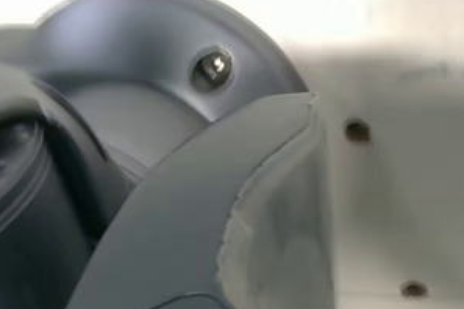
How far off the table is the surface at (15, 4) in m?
0.000 m
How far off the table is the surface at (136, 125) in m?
0.040 m
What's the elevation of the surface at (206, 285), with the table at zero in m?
0.116 m
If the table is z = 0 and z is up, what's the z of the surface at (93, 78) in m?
0.027 m
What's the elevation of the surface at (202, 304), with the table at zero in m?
0.119 m
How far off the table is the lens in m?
0.166 m
